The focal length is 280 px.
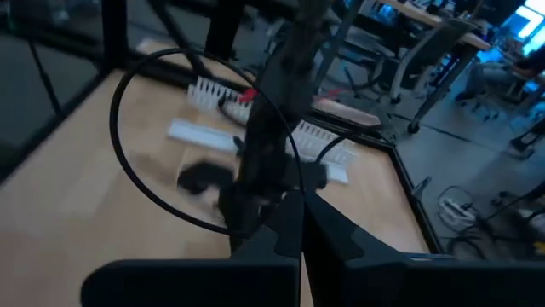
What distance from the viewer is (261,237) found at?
68 mm

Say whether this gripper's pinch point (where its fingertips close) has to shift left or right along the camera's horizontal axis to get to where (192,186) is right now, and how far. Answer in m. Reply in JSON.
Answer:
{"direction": "left", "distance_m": 0.098}

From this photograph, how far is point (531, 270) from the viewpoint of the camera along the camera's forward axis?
35mm

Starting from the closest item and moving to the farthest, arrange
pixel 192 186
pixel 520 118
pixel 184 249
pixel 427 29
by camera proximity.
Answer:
1. pixel 192 186
2. pixel 184 249
3. pixel 427 29
4. pixel 520 118

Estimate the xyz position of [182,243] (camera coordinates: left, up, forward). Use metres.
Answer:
(0.134, -0.129, 0.402)

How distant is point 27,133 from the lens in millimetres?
428

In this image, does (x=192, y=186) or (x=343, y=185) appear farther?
(x=343, y=185)

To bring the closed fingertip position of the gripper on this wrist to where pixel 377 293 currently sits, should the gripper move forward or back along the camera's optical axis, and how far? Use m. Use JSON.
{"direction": "back", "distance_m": 0.067}

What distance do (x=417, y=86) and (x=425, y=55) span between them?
0.899 ft

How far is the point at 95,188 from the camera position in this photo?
1.338 ft

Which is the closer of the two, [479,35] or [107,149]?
[107,149]

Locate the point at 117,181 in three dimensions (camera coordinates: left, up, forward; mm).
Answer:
(246, -41, 429)

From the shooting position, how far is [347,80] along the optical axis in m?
3.150

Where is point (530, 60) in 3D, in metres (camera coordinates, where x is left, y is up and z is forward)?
(-3.239, 1.190, 3.481)

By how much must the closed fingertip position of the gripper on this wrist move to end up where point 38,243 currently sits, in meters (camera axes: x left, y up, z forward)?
(0.298, -0.089, 0.223)

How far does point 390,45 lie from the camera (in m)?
2.301

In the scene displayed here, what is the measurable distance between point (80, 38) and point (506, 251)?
2.799 metres

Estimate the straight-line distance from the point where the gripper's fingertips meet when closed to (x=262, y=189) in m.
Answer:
0.186

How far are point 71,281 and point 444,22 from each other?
99.37 inches

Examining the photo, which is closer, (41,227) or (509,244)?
(41,227)

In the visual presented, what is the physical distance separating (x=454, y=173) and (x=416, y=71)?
111.7 centimetres

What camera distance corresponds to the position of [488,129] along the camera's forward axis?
156.80 inches

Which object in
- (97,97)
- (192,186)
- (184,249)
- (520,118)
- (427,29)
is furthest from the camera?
(520,118)

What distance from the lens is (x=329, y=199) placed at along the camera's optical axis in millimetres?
569

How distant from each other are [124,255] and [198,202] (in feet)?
0.426

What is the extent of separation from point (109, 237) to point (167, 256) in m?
0.080

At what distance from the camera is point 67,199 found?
38.2 centimetres
